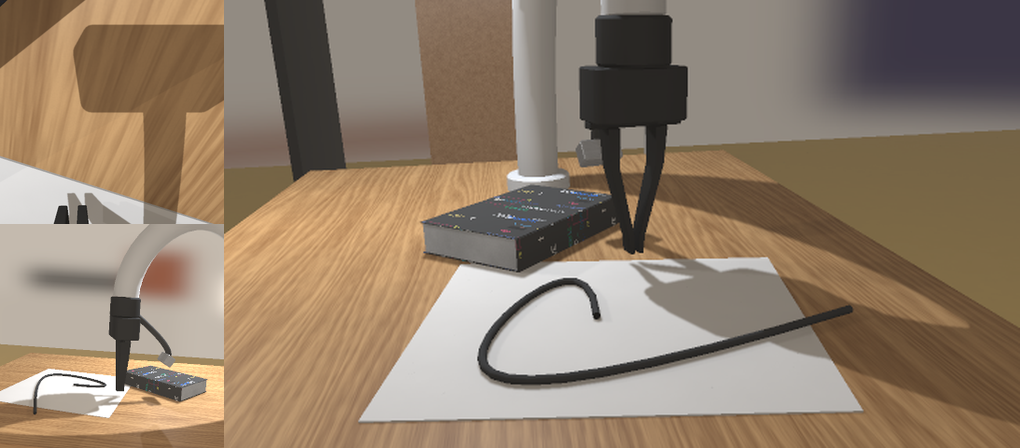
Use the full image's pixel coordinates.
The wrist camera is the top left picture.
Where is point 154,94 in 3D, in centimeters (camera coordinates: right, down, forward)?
(1.7, -0.7, 9.1)

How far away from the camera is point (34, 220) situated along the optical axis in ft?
0.414

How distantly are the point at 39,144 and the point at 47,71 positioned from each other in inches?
1.39

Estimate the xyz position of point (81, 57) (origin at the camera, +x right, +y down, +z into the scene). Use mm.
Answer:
(-11, -20, 82)

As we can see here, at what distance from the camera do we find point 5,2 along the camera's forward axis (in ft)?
0.237

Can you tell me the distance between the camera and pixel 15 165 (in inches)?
4.10

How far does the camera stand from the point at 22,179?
0.109 metres

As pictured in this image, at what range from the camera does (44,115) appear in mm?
93

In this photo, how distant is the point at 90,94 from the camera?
90 millimetres

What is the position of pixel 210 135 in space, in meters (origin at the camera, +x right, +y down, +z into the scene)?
(0.044, 0.011, 0.103)

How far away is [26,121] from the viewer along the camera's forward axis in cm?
9.4

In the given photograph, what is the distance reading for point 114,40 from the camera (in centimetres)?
8.0

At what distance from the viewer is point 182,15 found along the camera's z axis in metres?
0.078
